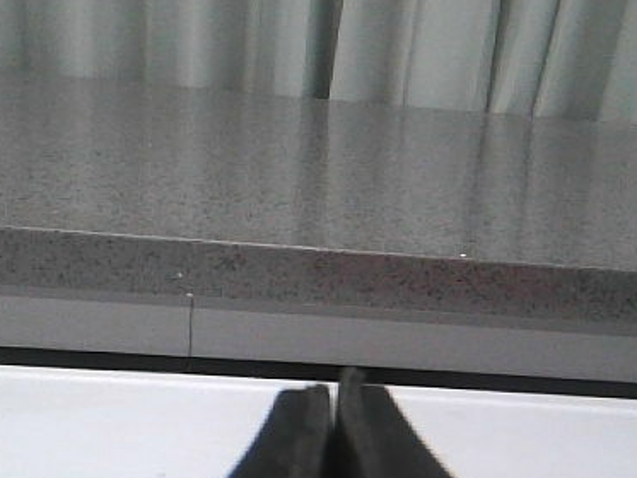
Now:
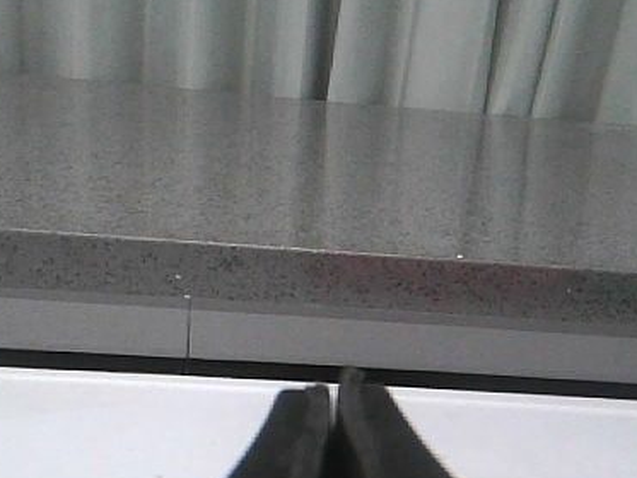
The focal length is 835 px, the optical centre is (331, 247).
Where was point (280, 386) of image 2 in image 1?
[281, 385]
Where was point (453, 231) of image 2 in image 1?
[456, 229]
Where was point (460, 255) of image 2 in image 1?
[463, 253]
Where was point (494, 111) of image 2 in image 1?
[496, 110]
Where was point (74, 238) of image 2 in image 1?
[76, 236]
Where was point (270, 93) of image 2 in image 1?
[272, 91]
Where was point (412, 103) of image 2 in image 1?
[414, 102]
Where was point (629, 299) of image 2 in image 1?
[632, 298]
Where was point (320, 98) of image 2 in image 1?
[322, 96]
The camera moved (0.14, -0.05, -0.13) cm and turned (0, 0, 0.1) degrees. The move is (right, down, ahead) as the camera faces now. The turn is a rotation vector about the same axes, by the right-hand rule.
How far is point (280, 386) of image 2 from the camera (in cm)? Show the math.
Match in image 1: (281, 385)
Lens distortion: small
Without the rotation = (281, 385) rotated by (0, 0, -0.1) degrees = (281, 385)
Parallax in x = 281 − 280 = 1 px, too small to triangulate
Depth by eye ≈ 56.6 cm
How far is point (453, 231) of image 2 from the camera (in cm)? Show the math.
Match in image 1: (456, 229)
Lens distortion: small
Without the rotation = (456, 229) rotated by (0, 0, -0.1) degrees = (456, 229)
Parallax in x = 456 − 453 = 3 px, too small to triangulate
Depth by eye ≈ 61.6 cm
